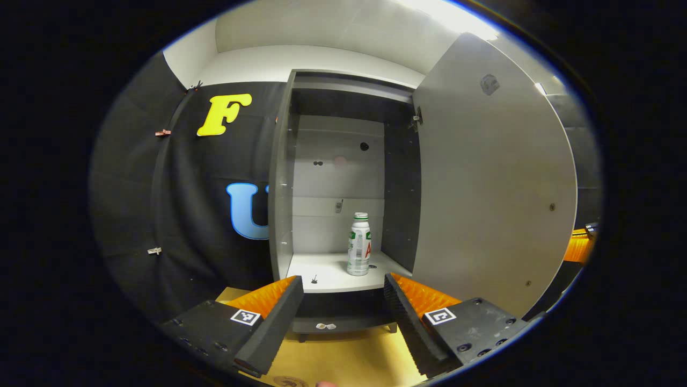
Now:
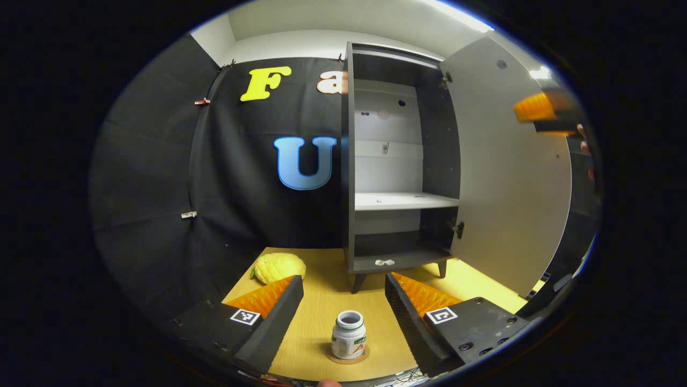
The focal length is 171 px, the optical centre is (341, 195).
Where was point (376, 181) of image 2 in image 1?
[325, 244]
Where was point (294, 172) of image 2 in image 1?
[247, 221]
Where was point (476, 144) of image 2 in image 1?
[441, 222]
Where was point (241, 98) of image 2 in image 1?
[198, 132]
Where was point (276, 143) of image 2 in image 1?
[229, 189]
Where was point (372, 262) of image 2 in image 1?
[313, 324]
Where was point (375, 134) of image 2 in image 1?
[328, 189]
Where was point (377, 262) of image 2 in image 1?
[318, 325]
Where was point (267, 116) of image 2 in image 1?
[222, 156]
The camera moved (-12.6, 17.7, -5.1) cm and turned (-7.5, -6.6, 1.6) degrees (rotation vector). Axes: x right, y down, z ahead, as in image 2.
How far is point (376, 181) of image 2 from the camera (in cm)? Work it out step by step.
Same point in image 1: (325, 244)
Lens distortion: too large to triangulate
Depth by eye ≈ 70.5 cm
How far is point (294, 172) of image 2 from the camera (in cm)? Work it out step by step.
Same point in image 1: (247, 221)
Lens distortion: too large to triangulate
Depth by eye ≈ 81.9 cm
